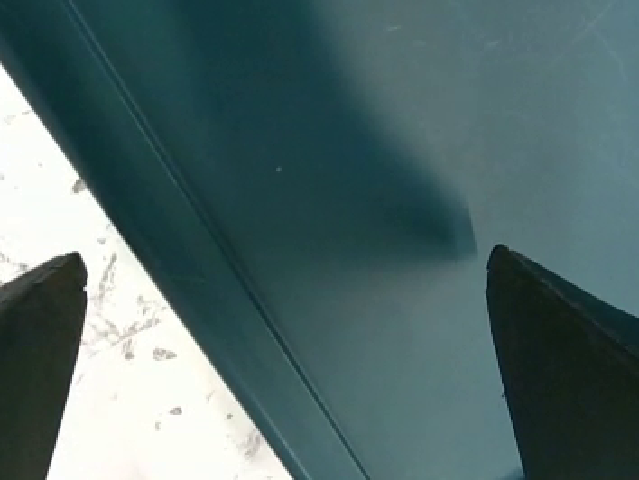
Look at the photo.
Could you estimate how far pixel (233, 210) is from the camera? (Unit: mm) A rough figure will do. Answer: 138 mm
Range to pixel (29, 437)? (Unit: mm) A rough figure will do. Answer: 118 mm
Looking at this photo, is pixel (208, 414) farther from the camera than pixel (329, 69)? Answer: yes
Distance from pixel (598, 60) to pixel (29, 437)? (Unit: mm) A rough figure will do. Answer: 131 mm
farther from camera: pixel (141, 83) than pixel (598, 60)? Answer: no
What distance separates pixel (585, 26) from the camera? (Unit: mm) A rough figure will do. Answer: 143 mm
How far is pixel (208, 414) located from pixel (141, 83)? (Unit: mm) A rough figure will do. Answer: 261 mm
